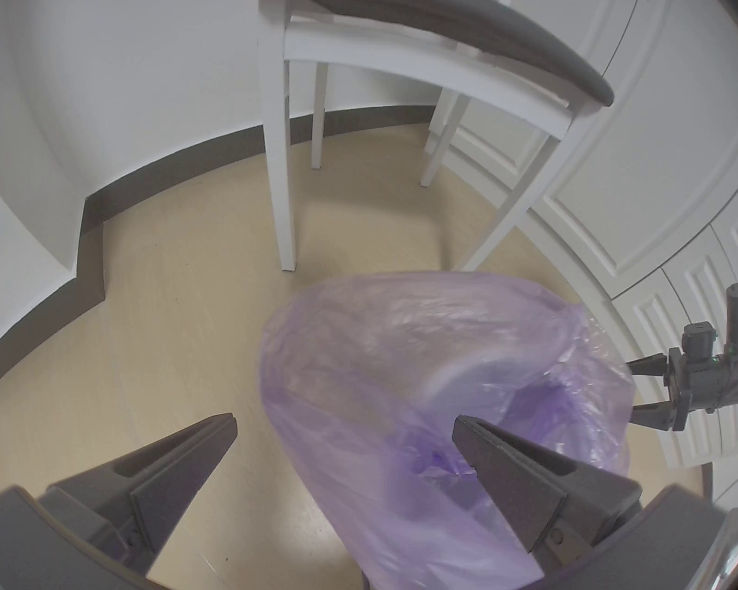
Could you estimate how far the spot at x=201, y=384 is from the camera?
31.3 centimeters
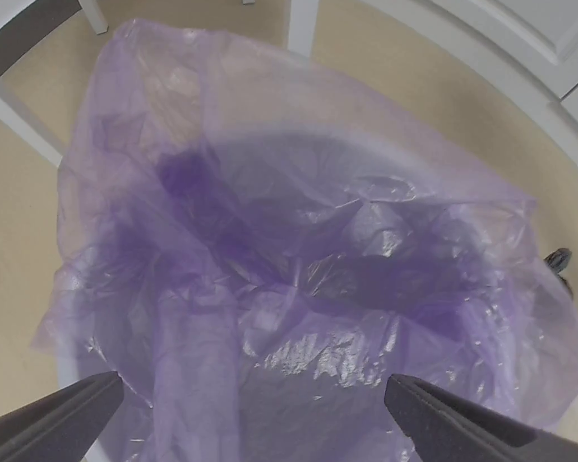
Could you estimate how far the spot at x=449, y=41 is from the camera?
50.0 centimeters
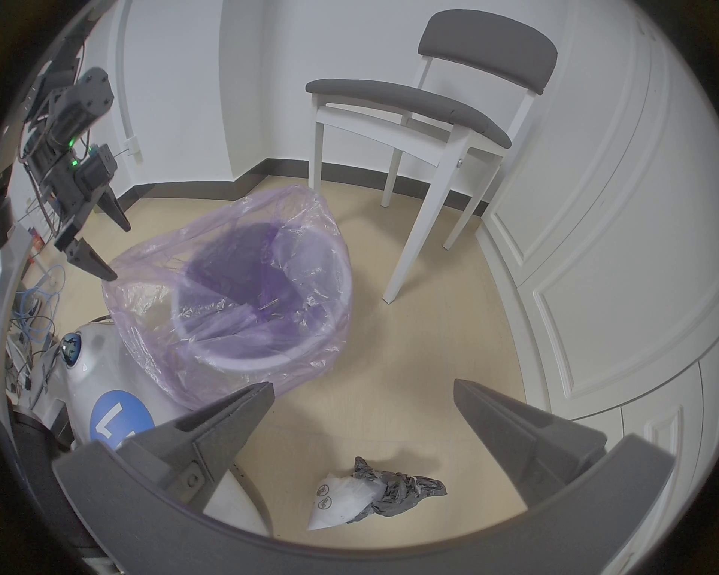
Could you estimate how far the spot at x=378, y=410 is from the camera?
34.9 centimeters
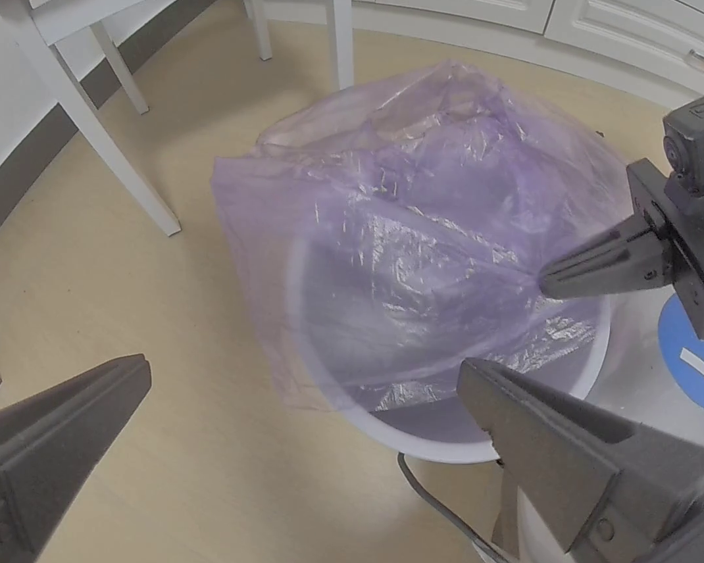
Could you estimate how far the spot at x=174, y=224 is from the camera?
49.1 centimeters
